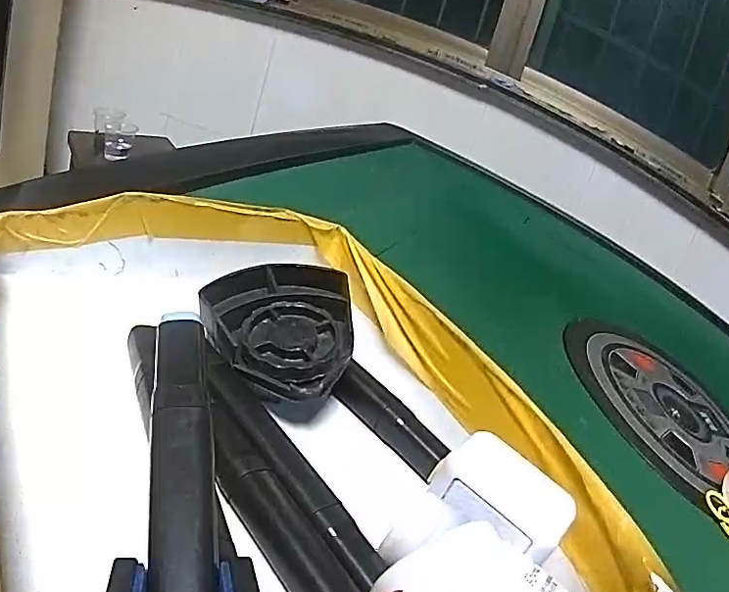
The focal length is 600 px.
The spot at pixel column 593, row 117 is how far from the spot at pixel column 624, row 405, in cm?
116.6cm
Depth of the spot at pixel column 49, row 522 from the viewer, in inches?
5.3in
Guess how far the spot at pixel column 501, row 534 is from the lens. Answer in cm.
16.2cm
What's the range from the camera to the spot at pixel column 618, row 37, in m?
1.284m
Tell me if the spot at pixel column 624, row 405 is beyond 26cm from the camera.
yep
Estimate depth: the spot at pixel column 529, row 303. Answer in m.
0.441m
